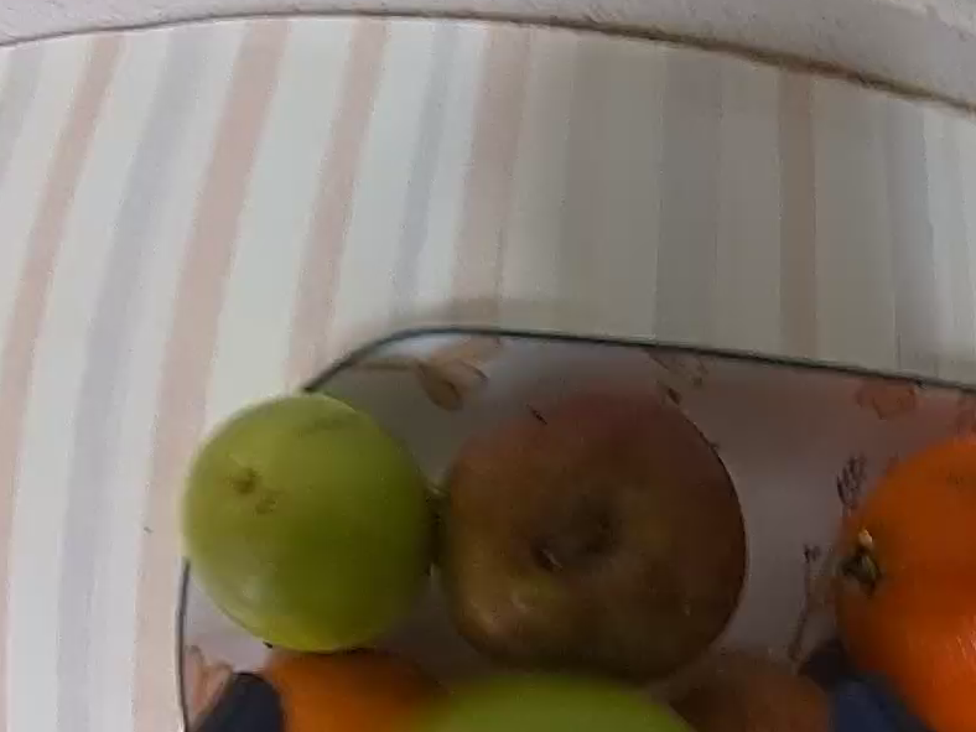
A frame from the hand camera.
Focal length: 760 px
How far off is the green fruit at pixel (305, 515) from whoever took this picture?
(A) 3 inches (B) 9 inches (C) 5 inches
C
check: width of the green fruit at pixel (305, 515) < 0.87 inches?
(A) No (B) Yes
A
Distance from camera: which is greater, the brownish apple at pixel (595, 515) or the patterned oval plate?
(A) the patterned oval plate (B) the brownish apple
A
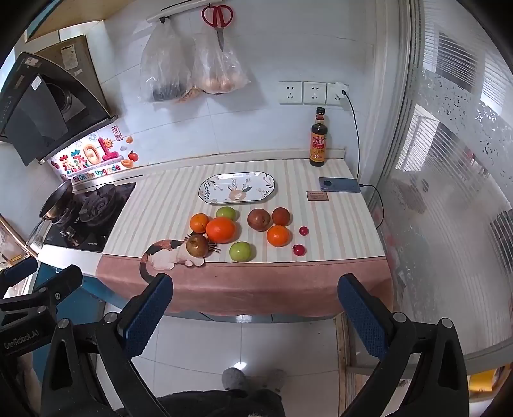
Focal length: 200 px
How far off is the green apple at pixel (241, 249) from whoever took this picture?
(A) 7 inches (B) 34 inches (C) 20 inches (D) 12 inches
C
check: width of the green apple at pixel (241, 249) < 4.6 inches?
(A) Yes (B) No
A
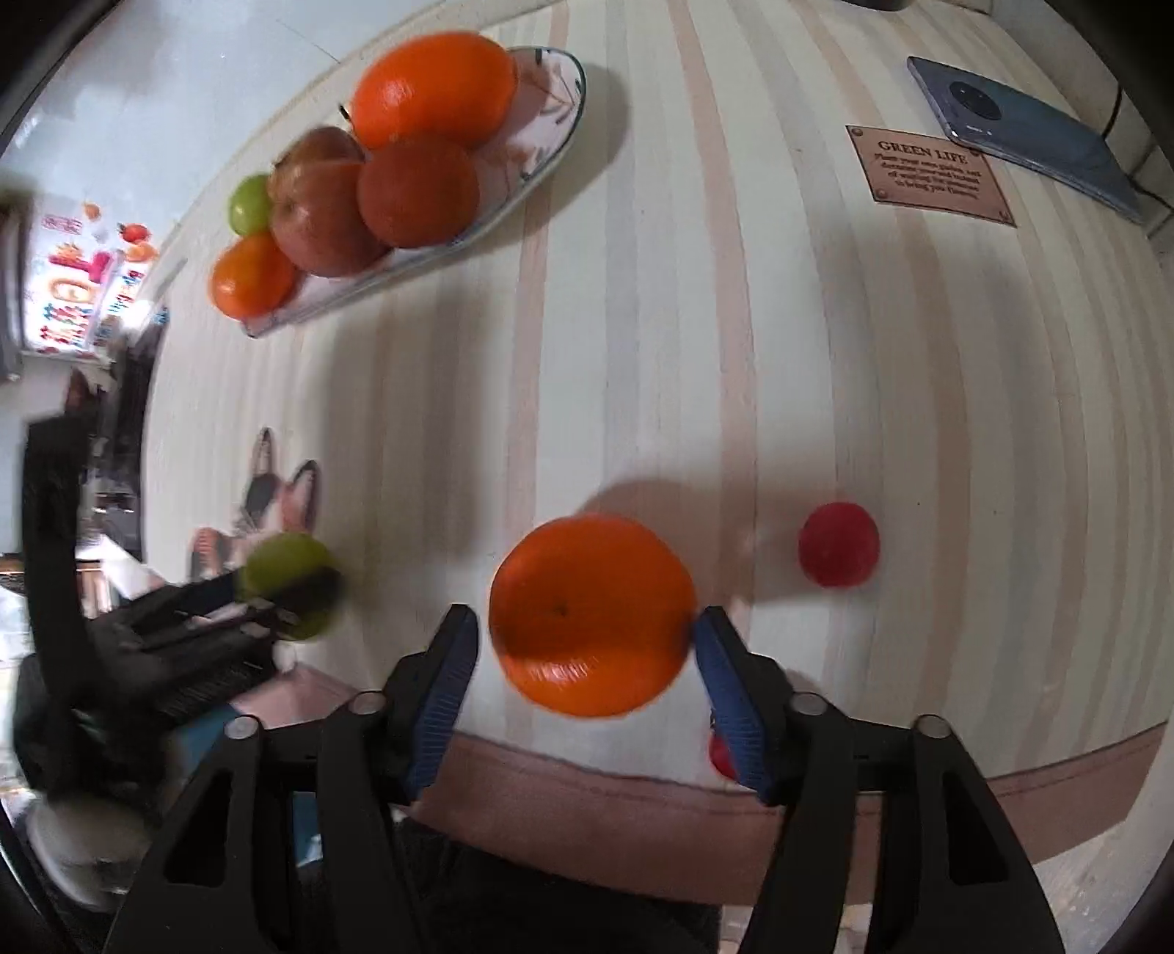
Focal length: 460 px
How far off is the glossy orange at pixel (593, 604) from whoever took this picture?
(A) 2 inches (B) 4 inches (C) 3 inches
B
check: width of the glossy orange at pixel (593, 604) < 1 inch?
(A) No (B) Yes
A
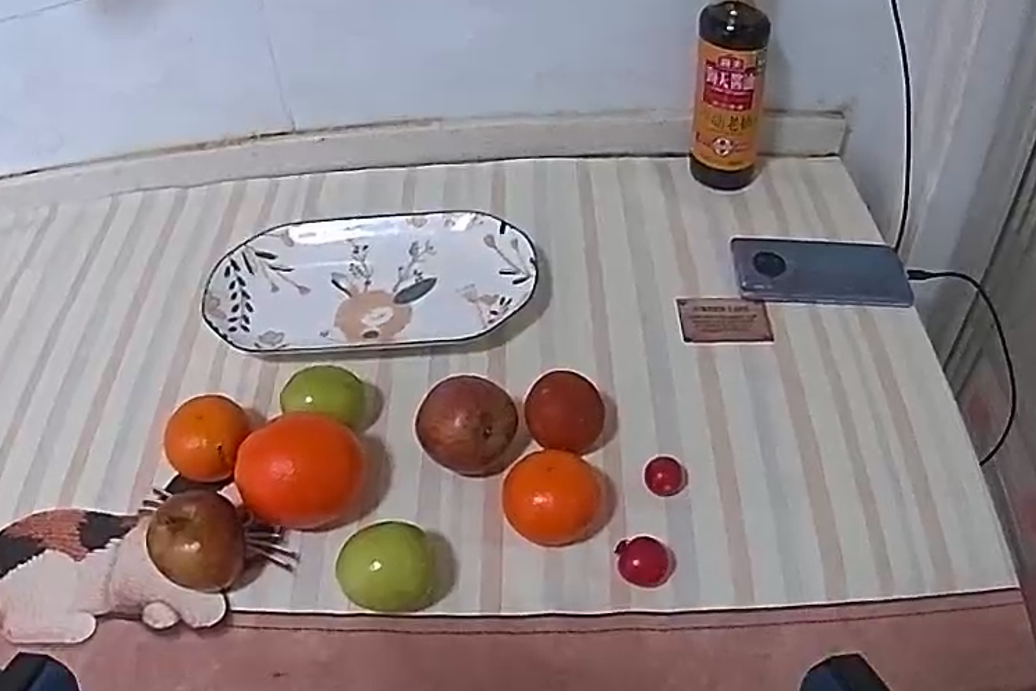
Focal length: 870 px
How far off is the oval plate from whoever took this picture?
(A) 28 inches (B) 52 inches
A
